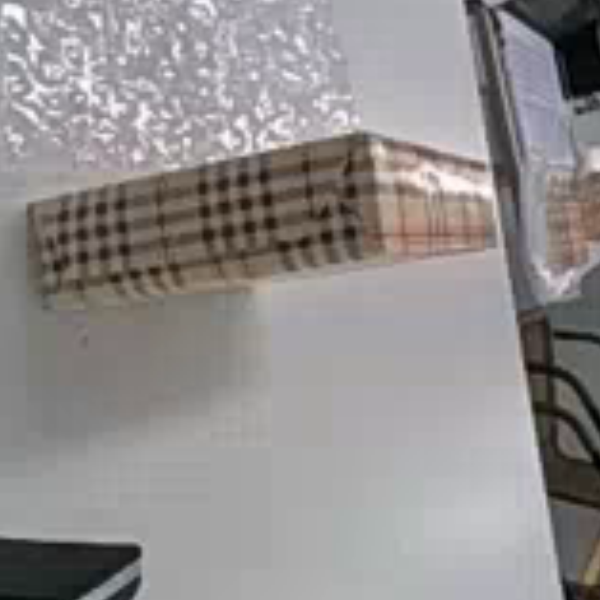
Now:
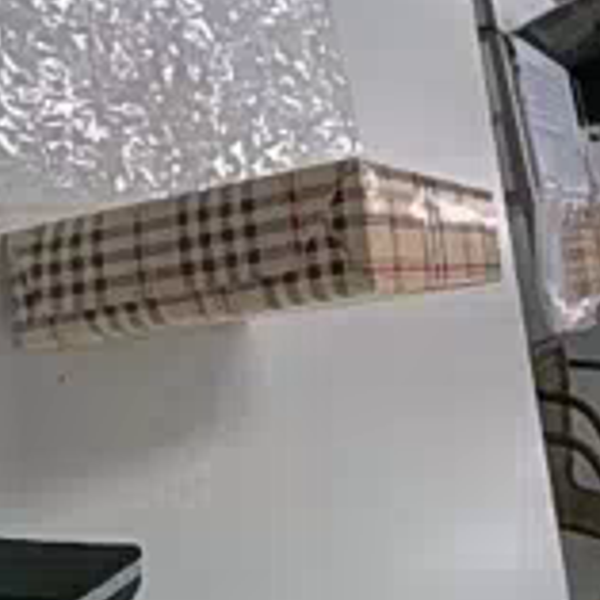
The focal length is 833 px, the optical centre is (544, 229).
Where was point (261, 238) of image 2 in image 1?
[277, 207]
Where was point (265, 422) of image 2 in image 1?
[271, 383]
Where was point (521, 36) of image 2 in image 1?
[507, 9]
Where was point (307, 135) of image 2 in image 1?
[307, 109]
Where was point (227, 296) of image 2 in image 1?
[245, 260]
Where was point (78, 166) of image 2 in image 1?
[98, 139]
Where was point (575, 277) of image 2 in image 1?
[559, 248]
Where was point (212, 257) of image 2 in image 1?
[230, 224]
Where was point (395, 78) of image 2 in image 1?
[387, 53]
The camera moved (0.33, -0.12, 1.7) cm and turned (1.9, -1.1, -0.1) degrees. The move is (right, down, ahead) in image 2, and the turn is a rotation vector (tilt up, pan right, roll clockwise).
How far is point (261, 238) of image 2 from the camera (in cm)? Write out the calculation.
Same point in image 1: (277, 207)
Lens distortion: small
Corrected for the turn = (277, 207) rotated by (-1.9, 1.1, 0.1) degrees = (295, 234)
Parallax in x = 295 - 261 = 34 px
Pixels from centre = 295 - 544 = -249 px
Depth = (focal length * move right - pixels from centre * move ahead) / parallax = (833 * 0.33 - (-249) * 1.7) / 34 = (274.89 - (-423.3)) / 34 = 698.19 / 34 = 20.5 cm
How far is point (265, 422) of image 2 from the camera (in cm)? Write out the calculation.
Same point in image 1: (271, 383)
Lens distortion: small
Corrected for the turn = (271, 383) rotated by (-1.9, 1.1, 0.1) degrees = (287, 410)
Parallax in x = 287 - 265 = 22 px
Pixels from centre = 287 - 544 = -257 px
Depth = (focal length * move right - pixels from centre * move ahead) / parallax = (833 * 0.33 - (-257) * 1.7) / 22 = (274.89 - (-436.9)) / 22 = 711.79 / 22 = 32.4 cm
